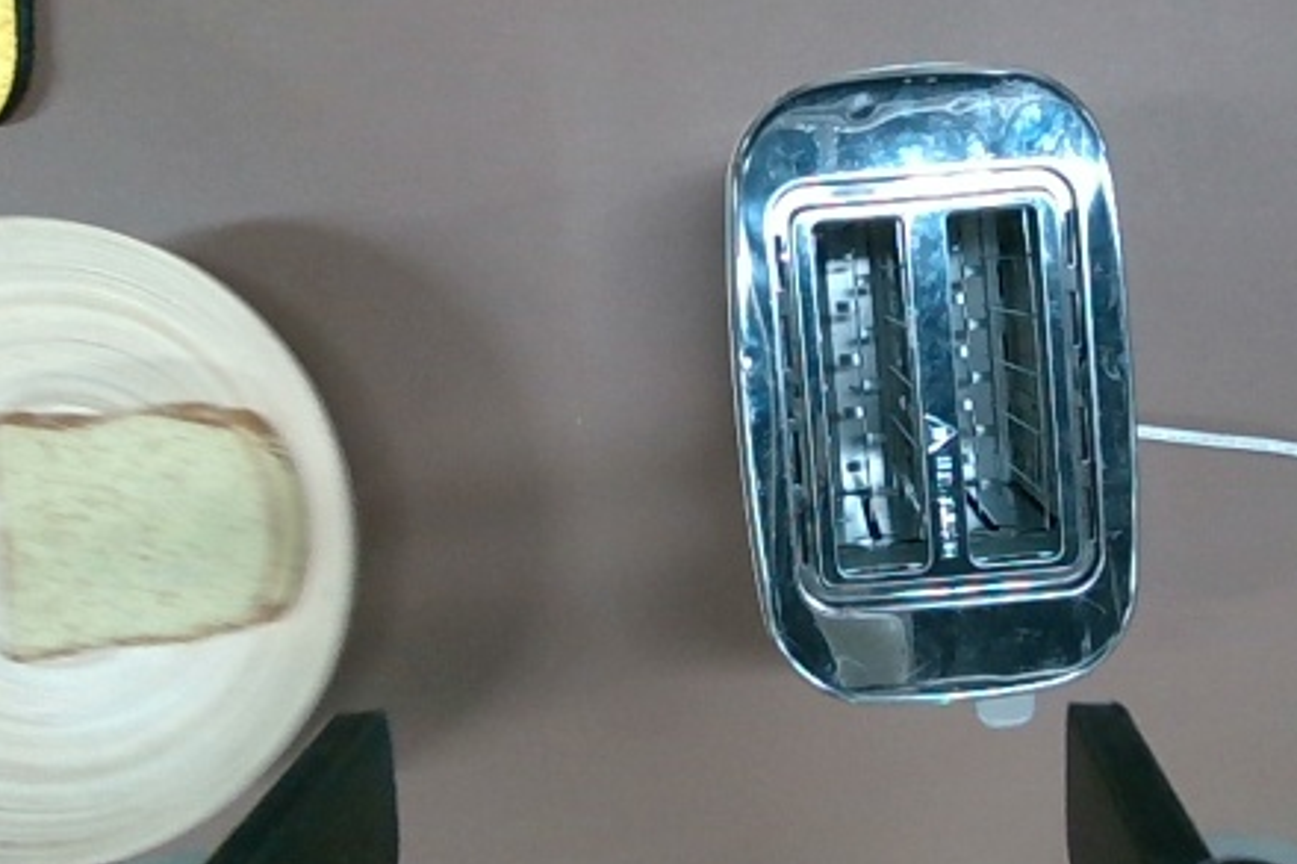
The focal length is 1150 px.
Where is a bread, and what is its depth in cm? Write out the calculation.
Position in the image: (154, 526)
Edges: (2, 538), (302, 517)
Size in the image = √((302 - 2)² + (538 - 517)²) = 301 px
Real size ≈ 15.0 cm
Distance from the camera = focal length × real size / size in the image = 1150 × 15.0 / 301 = 57.3 cm
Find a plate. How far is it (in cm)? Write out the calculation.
Position in the image: (75, 762)
Edges: (104, 231), (104, 862)
Size in the image = 862 - 231 = 631 px
Real size ≈ 31.4 cm
Distance from the camera = focal length × real size / size in the image = 1150 × 31.4 / 631 = 57.2 cm
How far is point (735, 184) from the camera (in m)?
0.436
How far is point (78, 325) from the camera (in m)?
0.577
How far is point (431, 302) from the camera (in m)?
0.620
